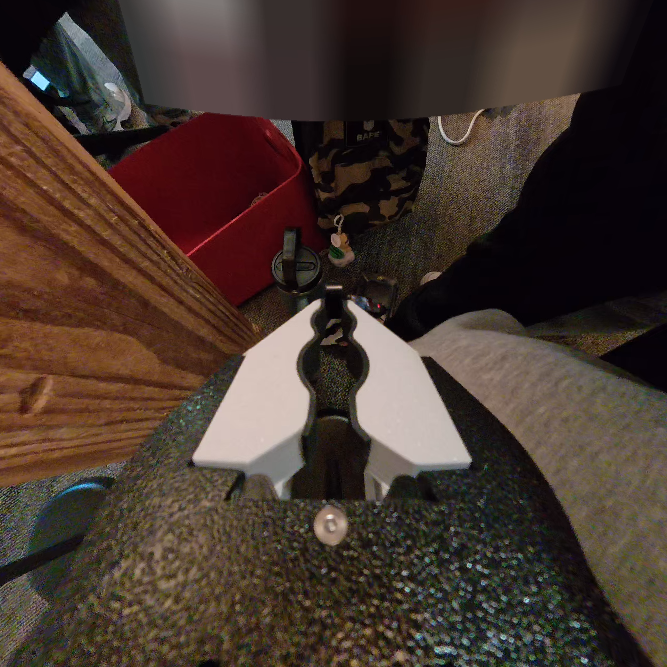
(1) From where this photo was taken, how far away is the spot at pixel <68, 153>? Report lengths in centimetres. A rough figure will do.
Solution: That's 13cm.
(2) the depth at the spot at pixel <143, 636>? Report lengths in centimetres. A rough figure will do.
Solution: Its depth is about 4cm.
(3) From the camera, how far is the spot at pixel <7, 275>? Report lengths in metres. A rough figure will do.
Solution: That's 0.12m.
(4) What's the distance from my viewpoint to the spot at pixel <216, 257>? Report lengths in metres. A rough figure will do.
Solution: Its depth is about 0.57m.
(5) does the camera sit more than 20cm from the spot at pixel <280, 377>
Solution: No
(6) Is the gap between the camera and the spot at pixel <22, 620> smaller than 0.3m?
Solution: No
